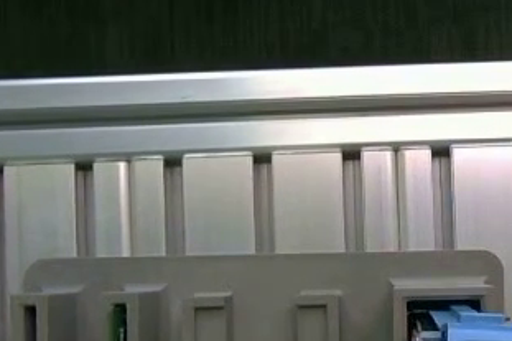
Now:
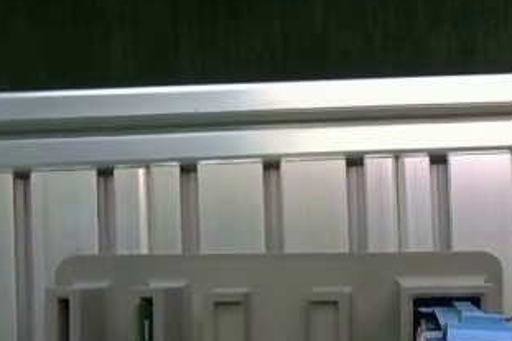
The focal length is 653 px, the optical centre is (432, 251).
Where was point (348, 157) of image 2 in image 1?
[344, 150]
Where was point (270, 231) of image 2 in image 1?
[261, 230]
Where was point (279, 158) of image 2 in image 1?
[270, 152]
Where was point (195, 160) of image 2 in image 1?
[179, 153]
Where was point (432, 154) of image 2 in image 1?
[434, 146]
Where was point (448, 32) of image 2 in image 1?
[449, 28]
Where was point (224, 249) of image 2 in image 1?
[211, 249]
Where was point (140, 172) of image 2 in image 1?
[121, 166]
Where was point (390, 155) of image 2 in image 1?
[389, 148]
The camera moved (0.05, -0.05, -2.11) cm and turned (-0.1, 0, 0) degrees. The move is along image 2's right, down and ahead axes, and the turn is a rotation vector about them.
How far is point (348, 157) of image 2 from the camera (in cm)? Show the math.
Match in image 1: (344, 150)
Lens distortion: small
With the camera's turn undone = (344, 150) rotated by (0.1, 0, 0) degrees = (344, 149)
Disparity in y = 149 − 157 = -8 px, too small to triangulate
Depth by eye ≈ 31.0 cm
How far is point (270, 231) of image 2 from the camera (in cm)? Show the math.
Match in image 1: (261, 230)
Lens distortion: small
With the camera's turn undone = (261, 230) rotated by (0.1, 0, 0) degrees = (261, 229)
Disparity in x = 261 − 270 = -9 px, too small to triangulate
Depth by eye ≈ 30.8 cm
